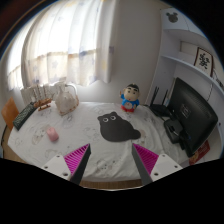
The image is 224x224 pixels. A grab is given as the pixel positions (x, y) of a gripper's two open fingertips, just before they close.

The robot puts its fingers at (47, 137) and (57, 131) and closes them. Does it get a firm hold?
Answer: Yes

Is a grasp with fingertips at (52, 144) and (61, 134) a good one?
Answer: No

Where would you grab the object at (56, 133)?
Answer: [[47, 138], [57, 131]]

